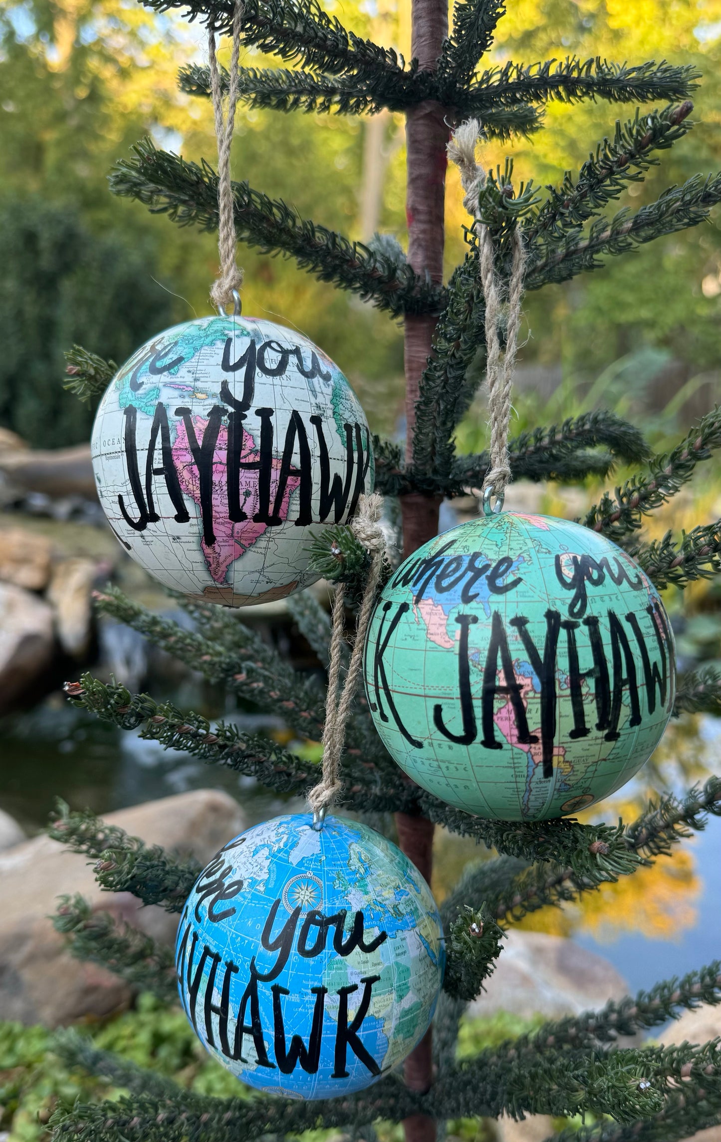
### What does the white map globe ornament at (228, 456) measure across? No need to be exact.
~97 millimeters.

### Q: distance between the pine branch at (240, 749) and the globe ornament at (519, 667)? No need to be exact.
~144 millimeters.

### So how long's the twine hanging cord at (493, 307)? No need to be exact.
~122 millimeters.

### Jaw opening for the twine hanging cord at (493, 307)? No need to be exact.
~11 millimeters.

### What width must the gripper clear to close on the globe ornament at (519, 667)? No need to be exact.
~96 millimeters.

